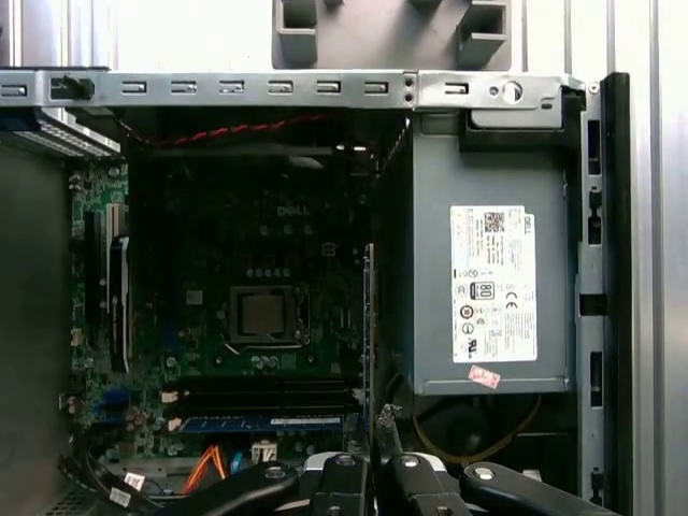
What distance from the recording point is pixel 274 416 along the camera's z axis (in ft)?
1.108

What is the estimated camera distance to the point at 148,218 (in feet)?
0.996

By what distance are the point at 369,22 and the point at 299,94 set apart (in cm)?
21.5

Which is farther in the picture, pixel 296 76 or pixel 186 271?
pixel 186 271

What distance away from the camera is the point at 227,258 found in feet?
1.146

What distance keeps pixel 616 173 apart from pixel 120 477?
1.211 ft

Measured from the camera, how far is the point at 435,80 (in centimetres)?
19.9

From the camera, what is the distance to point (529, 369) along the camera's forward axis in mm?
213

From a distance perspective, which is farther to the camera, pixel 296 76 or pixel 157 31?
pixel 157 31

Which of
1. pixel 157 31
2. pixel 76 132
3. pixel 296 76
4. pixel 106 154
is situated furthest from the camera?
pixel 157 31

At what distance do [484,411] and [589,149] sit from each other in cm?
24.2

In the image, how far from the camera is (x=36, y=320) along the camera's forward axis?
1.013 ft

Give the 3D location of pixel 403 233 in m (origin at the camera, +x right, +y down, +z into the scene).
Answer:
(0.035, -0.017, 0.246)

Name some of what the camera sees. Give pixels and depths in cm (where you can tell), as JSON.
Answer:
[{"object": "thin edge-on strip", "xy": [371, 324]}, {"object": "blue strip", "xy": [270, 423], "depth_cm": 33.0}, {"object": "power supply", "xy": [489, 280], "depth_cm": 21.3}]

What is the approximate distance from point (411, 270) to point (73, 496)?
318 mm

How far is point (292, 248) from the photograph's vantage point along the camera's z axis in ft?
1.151

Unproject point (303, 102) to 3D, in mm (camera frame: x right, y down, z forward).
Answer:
(-18, -74, 196)

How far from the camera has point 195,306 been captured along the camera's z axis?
0.349m
